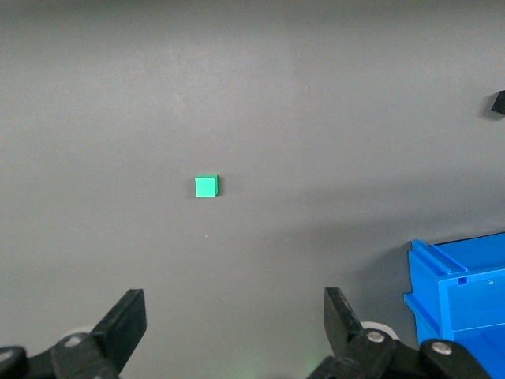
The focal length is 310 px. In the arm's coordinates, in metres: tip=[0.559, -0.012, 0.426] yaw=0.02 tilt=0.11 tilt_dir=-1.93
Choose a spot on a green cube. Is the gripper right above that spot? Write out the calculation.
Green cube: pixel (206, 183)
Where the gripper would land: (258, 182)
Offset right in the image ≈ -0.096 m
Offset up in the image ≈ 0.004 m
Image right, in the arm's axes = (cos(yaw), sin(yaw)) = (cos(0.02), sin(0.02)) = (1.000, 0.020)
Image up, in the arm's axes = (-sin(yaw), cos(yaw)) = (-0.020, 1.000)
Move = offset right × image right + offset up × image up = -0.096 × (1.000, 0.020) + 0.004 × (-0.020, 1.000) = (-0.096, 0.002) m
Target = tip + move = (0.559, -0.012) + (-0.096, 0.002) = (0.463, -0.010) m
Distance to move = √((-0.096)² + 0.002²) = 0.096 m
Lined up (within 0.02 m)? 0.096 ≥ 0.02, so no
